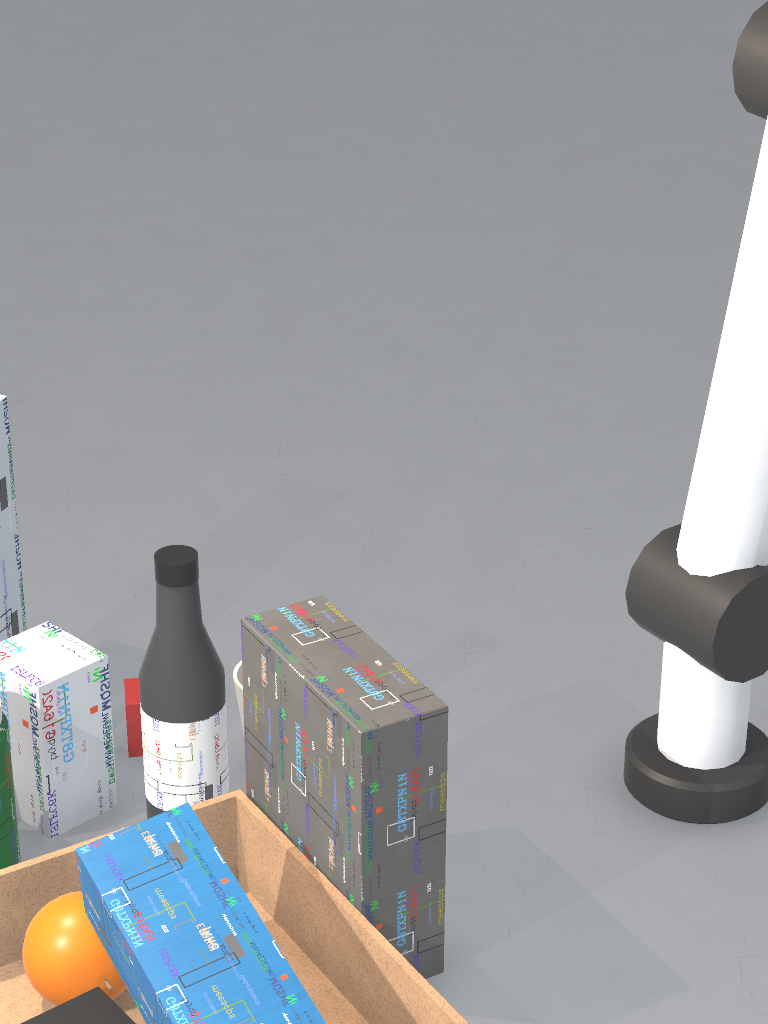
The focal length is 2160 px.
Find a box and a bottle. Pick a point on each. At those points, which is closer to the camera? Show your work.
Box: pixel (351, 767), depth ≈ 133.3 cm
Bottle: pixel (181, 693), depth ≈ 148.1 cm
Depths: 133.3 < 148.1
Closer to the camera: box
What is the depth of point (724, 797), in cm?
157.0
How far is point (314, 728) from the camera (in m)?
1.369
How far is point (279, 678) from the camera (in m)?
1.400
